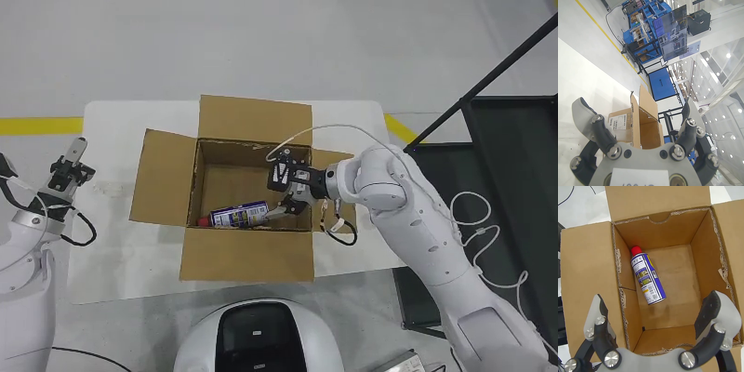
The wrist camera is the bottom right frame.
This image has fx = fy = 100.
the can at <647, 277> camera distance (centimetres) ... 29.8
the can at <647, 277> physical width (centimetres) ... 6.1
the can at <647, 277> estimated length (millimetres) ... 196
